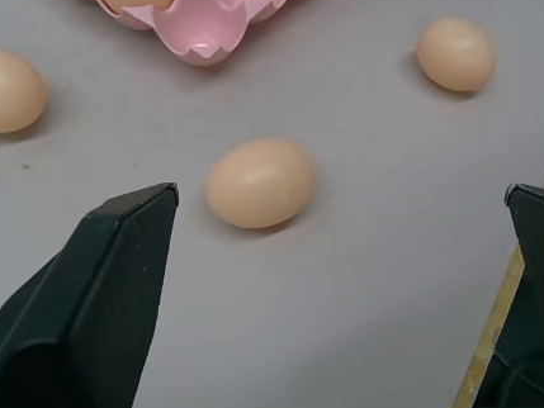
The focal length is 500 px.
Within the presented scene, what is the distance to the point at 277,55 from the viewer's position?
288 mm

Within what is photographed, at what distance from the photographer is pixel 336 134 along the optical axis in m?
0.258

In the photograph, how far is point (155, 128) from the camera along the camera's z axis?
25.0 centimetres

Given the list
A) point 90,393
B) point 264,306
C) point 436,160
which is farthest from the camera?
point 436,160

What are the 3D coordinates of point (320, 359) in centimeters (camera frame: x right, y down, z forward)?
(1.9, 6.0, 19.6)

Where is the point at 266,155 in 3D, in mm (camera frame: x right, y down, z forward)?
(-2, -21, 209)

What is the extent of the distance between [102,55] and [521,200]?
244 millimetres

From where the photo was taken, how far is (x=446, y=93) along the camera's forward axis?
0.282 meters

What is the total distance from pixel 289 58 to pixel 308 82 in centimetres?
2.2

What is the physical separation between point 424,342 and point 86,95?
0.201m

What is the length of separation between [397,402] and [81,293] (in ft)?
0.519

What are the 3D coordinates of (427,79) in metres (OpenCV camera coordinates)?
(0.092, -0.074, 0.287)

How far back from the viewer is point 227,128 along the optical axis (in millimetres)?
254

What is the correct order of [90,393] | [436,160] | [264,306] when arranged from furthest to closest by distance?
[436,160], [264,306], [90,393]

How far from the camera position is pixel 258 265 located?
214 mm

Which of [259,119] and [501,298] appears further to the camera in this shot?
[259,119]

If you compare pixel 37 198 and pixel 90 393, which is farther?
pixel 37 198

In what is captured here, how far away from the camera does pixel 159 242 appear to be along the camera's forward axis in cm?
9.1

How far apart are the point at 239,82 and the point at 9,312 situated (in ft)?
0.731

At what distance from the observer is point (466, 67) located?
0.884 ft

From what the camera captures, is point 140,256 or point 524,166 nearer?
point 140,256

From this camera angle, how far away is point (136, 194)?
0.094 m

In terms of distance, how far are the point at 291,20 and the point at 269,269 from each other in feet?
0.562
